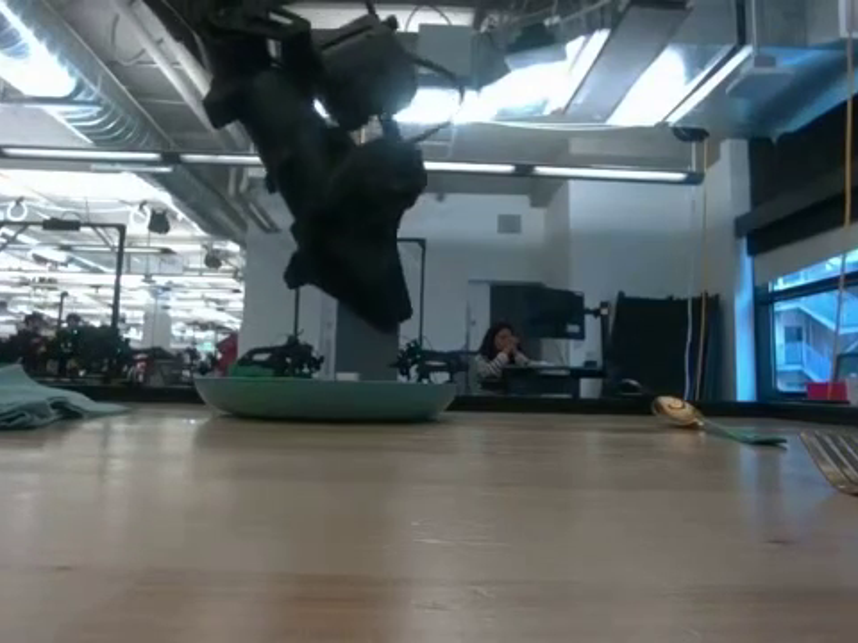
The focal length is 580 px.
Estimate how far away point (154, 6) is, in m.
0.442
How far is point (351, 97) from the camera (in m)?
0.431
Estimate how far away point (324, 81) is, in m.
0.431
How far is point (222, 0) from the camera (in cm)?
40.5
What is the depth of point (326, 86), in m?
0.431
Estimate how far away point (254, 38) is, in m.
0.418
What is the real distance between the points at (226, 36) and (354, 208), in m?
0.159
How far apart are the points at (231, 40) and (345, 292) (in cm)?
19.6
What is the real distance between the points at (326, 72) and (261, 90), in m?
0.048
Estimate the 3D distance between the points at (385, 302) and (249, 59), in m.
0.206
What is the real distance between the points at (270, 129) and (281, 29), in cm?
7.0
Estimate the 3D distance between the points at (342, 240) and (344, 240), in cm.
0.3
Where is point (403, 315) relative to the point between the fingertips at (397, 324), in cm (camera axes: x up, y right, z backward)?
0.6, 0.4, 1.7
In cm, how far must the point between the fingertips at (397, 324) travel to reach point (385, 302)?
2.9
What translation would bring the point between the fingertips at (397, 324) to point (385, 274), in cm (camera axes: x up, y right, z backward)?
3.5, -0.8, 2.2
